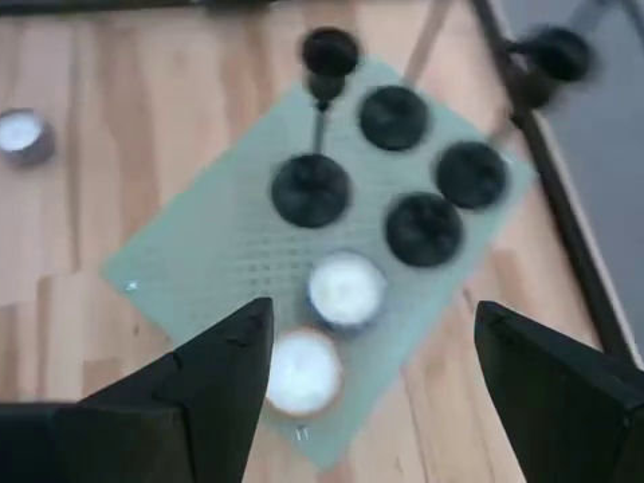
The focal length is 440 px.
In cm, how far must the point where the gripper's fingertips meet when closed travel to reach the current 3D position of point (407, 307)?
24.7

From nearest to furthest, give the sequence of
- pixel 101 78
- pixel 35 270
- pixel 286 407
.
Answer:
pixel 286 407, pixel 35 270, pixel 101 78

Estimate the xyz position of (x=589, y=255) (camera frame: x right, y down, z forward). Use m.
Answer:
(0.328, 0.017, 0.519)

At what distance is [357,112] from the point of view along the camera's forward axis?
399 millimetres

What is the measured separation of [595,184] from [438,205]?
62.10 inches

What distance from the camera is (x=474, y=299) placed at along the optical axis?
1.675ft

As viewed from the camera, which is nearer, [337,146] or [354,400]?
[354,400]

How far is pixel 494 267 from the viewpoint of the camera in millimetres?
527

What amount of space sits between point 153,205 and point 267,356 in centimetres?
46.8

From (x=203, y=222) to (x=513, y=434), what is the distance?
0.310m

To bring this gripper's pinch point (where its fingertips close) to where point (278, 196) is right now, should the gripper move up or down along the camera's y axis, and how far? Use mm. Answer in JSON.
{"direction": "up", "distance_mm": 57}

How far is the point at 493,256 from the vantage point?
0.531 m

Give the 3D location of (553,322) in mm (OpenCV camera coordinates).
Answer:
(277, 97, 507)

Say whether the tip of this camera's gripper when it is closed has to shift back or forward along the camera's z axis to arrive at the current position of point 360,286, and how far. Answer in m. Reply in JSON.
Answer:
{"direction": "forward", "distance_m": 0.215}

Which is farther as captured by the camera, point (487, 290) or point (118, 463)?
point (487, 290)

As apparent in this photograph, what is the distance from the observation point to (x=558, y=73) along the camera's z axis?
0.615 feet

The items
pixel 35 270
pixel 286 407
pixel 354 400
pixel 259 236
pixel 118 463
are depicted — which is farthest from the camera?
pixel 35 270

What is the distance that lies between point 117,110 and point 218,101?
0.419 feet

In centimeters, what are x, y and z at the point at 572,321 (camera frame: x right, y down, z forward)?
(30.1, 9.6, 50.9)

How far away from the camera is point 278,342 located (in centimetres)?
30.2

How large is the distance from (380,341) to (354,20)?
0.514 m

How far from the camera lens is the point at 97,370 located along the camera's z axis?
0.456 m

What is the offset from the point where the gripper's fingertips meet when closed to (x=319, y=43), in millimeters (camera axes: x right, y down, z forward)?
(-15, -122, 117)

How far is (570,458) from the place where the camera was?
0.225ft

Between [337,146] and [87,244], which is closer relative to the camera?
[337,146]

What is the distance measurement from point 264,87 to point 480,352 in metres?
0.558

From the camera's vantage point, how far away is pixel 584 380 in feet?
0.215
